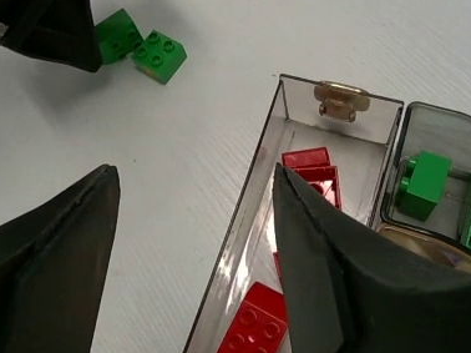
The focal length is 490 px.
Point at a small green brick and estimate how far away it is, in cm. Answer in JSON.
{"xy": [161, 54], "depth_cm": 39.8}
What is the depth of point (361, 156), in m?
0.350
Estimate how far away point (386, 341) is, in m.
0.055
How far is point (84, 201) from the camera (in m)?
0.111
